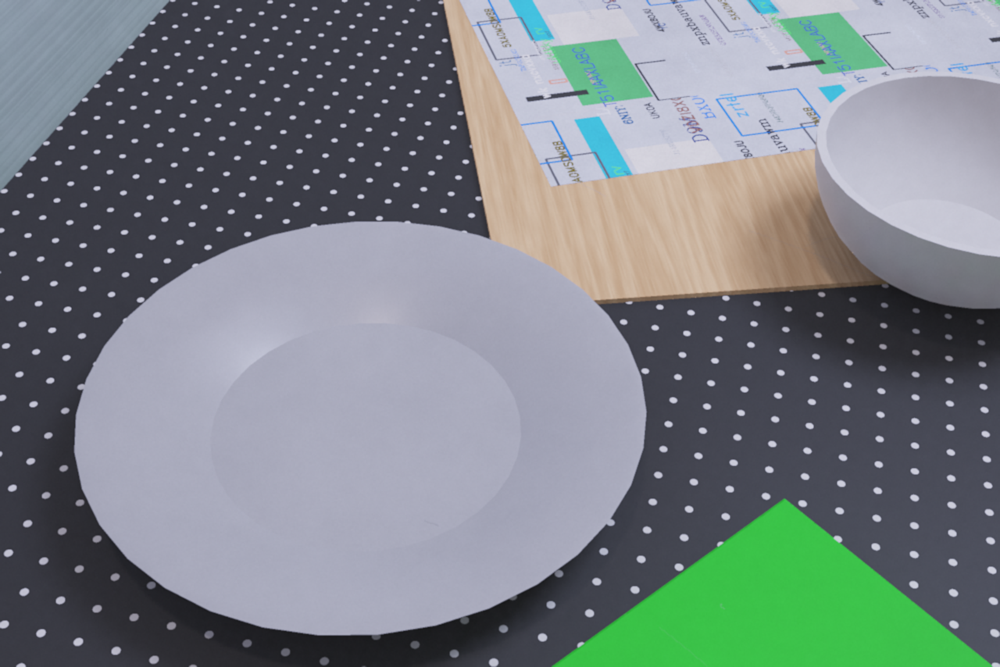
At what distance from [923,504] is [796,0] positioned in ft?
0.944

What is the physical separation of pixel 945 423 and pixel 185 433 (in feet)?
0.741

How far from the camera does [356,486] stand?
358 mm

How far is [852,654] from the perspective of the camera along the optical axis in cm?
30.5

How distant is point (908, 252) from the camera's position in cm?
38.9

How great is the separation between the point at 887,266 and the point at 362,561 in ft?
0.618

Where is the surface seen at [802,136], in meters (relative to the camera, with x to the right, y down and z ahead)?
(0.117, -0.076, 0.496)

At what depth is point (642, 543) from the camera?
35.3 cm

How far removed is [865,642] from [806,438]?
0.286 feet

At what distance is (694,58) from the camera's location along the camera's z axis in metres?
0.536

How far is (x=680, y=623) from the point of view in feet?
1.017

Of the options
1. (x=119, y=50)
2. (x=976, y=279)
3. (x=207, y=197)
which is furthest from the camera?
(x=119, y=50)

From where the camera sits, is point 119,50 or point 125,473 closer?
point 125,473

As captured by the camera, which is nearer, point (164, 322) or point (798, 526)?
point (798, 526)

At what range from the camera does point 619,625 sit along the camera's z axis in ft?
1.014

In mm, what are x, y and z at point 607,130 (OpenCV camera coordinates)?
(41, -78, 495)

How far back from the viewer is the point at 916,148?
46.1 centimetres
